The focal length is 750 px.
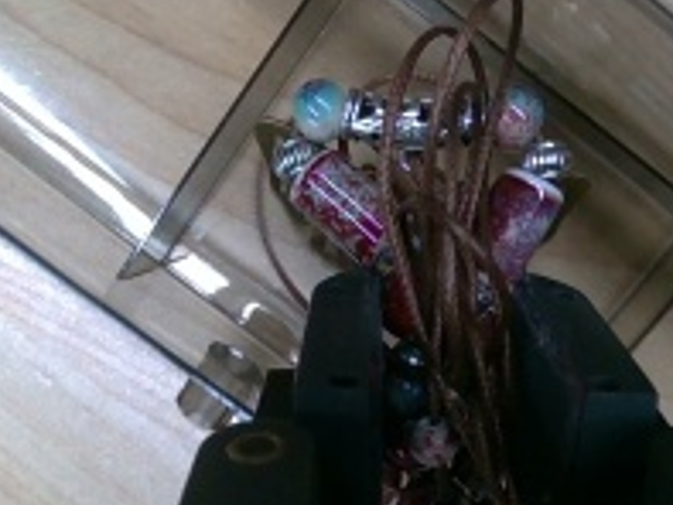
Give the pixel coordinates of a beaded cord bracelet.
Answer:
[435, 206]

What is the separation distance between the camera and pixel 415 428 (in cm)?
8.5

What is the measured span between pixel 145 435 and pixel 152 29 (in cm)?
7.6

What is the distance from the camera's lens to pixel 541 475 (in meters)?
0.077

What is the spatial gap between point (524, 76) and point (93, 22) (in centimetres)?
7.7

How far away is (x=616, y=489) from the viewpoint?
0.072 metres

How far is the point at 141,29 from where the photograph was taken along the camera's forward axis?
5.41 inches

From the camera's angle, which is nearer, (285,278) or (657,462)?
(657,462)

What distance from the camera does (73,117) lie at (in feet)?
0.461

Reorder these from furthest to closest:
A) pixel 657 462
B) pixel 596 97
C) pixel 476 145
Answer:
pixel 596 97 > pixel 476 145 > pixel 657 462

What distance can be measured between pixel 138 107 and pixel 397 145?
0.223 ft

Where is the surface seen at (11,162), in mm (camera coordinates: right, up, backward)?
(-60, 16, -143)

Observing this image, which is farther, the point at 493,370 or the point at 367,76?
the point at 367,76

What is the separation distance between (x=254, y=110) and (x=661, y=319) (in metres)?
0.083

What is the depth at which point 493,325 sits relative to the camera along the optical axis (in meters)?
0.087

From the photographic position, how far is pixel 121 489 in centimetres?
14.7

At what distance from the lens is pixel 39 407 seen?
5.79 inches

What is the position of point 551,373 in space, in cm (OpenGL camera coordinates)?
(2.3, -1.3, -7.6)
